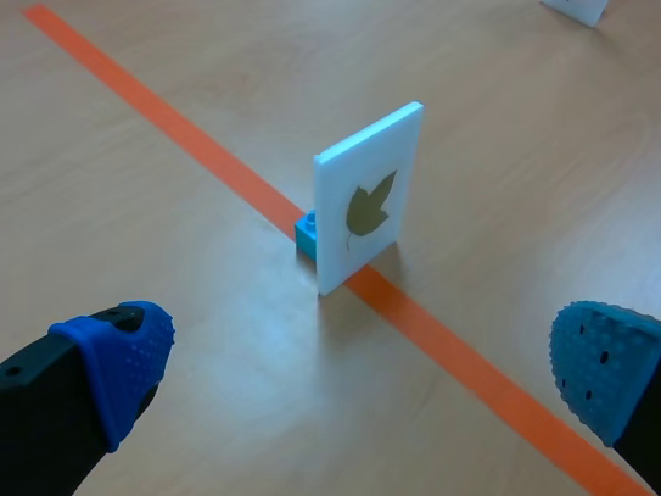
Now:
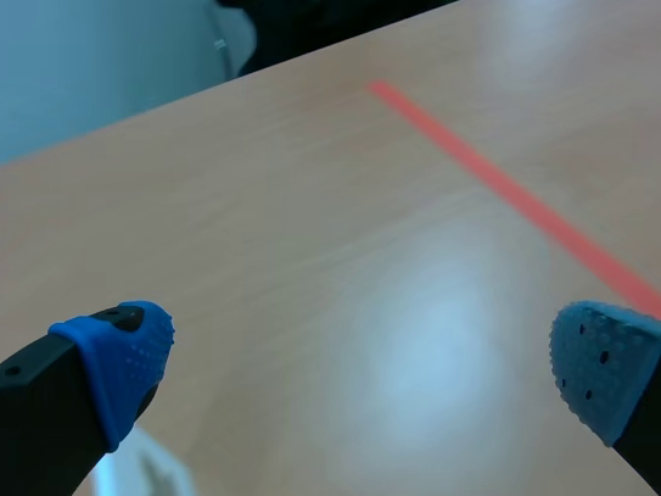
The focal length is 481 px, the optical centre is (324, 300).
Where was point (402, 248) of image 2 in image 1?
[46, 187]
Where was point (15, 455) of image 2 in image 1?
on the gripper
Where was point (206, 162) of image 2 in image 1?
out of view
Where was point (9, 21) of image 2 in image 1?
out of view
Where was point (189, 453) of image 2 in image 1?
out of view
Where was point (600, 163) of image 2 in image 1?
[271, 71]
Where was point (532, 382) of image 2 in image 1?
[172, 312]
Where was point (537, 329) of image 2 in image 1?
[184, 255]
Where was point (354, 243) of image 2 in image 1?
out of view
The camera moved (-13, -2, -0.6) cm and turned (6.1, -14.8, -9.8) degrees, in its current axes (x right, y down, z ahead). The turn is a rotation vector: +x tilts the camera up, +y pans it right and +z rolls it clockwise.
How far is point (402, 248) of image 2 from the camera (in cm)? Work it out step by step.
In image 1: (46, 187)
Lens distortion: small
With the camera's turn undone = (46, 187) rotated by (-6.1, 14.8, 9.8) degrees = (212, 218)
Shift in x = 212 − 402 = -190 px
Pixels from centre = 212 − 324 = -112 px
Depth = (focal length × move right − pixels from centre × move ahead) ÷ shift = (481 × (-13) − (-112) × (-0.6)) ÷ (-190) = (-6253 − 67.2) ÷ (-190) = -6320.2 ÷ (-190) = 33.3 cm
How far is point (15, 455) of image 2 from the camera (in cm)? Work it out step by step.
In image 1: it moves with the camera, so can't triangulate
Depth by eye ≈ 7.0 cm
